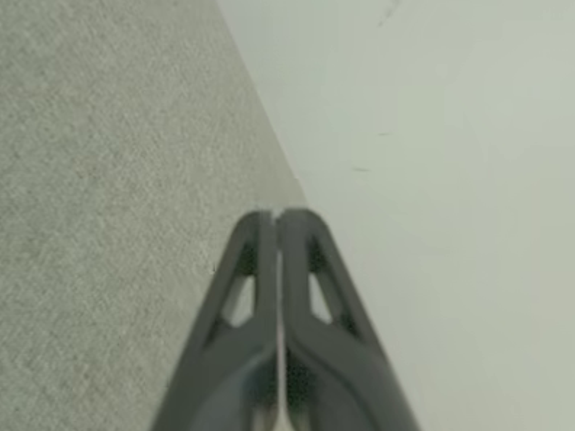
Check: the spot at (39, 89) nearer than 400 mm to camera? yes
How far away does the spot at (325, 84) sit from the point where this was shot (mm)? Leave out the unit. 579
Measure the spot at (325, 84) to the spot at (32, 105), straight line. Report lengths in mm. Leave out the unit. 398
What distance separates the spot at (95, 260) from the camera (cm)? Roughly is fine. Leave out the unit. 22
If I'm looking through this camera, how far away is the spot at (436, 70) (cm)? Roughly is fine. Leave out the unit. 57
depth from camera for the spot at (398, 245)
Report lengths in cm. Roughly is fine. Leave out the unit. 66
